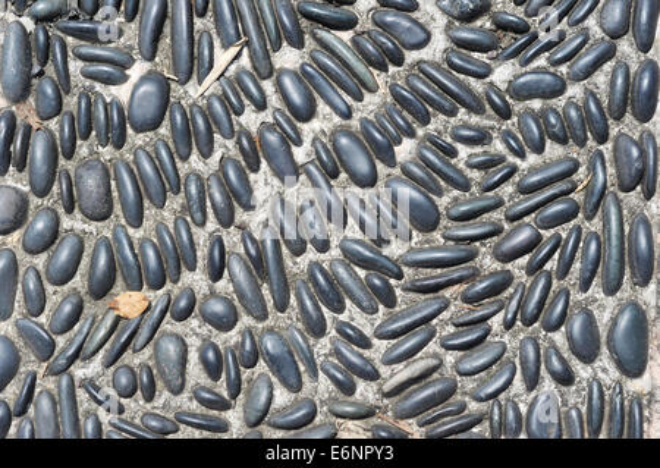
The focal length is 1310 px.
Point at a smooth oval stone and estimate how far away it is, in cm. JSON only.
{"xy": [613, 245], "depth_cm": 94.4}
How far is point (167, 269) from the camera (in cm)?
95.1
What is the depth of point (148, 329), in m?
0.947
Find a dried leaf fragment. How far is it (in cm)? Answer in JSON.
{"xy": [129, 304], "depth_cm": 95.0}
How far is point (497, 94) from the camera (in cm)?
95.3
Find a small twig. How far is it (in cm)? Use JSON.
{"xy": [220, 66], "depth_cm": 95.6}
